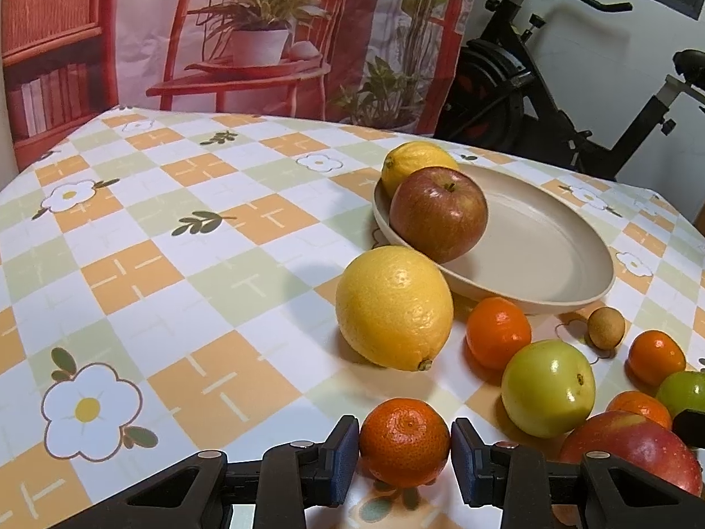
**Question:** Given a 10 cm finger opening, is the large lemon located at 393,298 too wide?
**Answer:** No.

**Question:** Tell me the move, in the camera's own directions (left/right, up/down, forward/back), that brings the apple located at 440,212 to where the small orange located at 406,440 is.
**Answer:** 2 cm to the left, then 11 cm down, then 10 cm back.

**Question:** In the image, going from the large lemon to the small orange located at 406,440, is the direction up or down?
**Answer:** Down.

